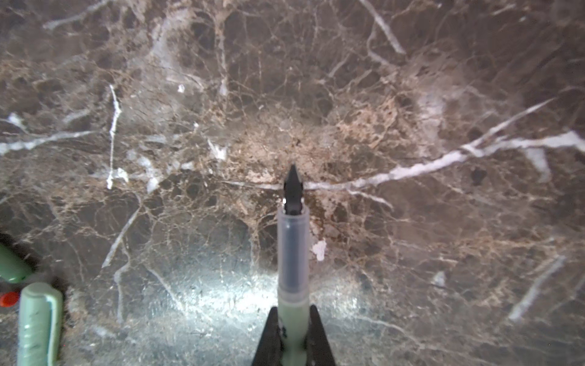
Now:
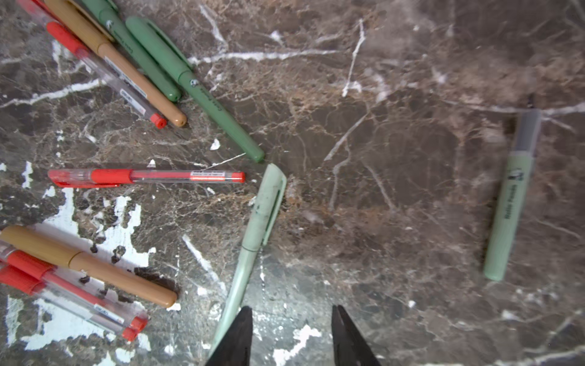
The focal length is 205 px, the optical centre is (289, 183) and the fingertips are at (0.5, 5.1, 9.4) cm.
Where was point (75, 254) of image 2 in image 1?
out of view
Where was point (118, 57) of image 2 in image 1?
out of view
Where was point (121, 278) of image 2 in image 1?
out of view
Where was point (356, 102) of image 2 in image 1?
[125, 195]
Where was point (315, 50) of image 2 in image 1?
[65, 133]
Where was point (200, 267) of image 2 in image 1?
out of view
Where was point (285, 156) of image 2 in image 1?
[58, 266]
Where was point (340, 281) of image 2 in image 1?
out of view
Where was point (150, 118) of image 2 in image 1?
out of view
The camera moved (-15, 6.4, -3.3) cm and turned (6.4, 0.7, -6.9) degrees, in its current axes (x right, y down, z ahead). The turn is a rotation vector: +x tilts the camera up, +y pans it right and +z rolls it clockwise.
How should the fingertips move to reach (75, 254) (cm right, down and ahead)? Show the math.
Match in image 1: out of view, so can't triangulate
Depth by eye ≈ 15.3 cm
Right of the camera ≈ -16.1 cm
Down from the camera ≈ 5.0 cm
Offset = (right, down, depth) - fingertips = (-16.1, 5.0, 15.3) - (0.5, 5.1, 9.4) = (-16.6, -0.1, 5.9) cm
Would the fingertips close on that exact spot? no
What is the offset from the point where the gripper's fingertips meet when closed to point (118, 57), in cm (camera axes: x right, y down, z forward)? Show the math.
Match in image 1: out of view, so can't triangulate
Depth by eye ≈ 15.3 cm
Right of the camera ≈ -12.8 cm
Down from the camera ≈ -8.8 cm
Offset = (right, down, depth) - fingertips = (-12.8, -8.8, 15.3) - (0.5, 5.1, 9.4) = (-13.3, -13.9, 5.9) cm
Would the fingertips close on that exact spot? no
